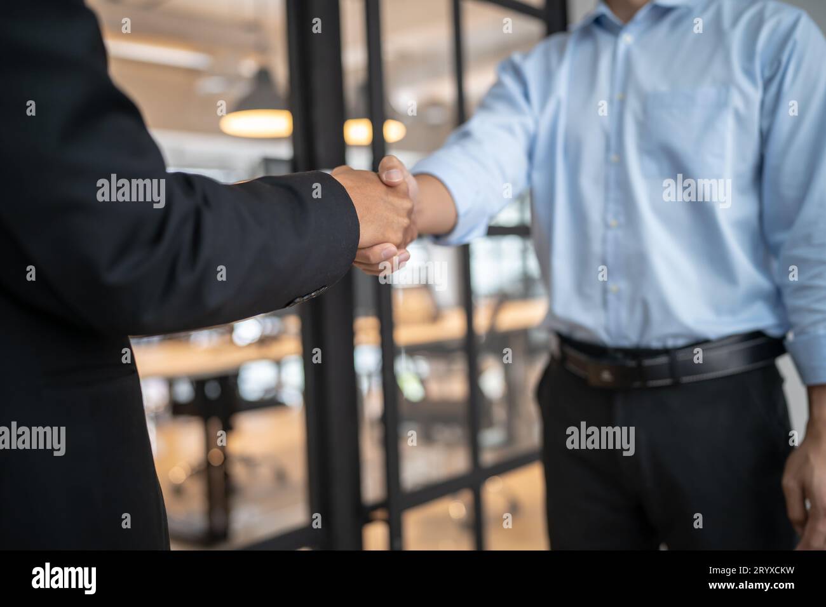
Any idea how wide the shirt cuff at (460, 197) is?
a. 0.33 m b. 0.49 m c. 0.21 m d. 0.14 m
d.
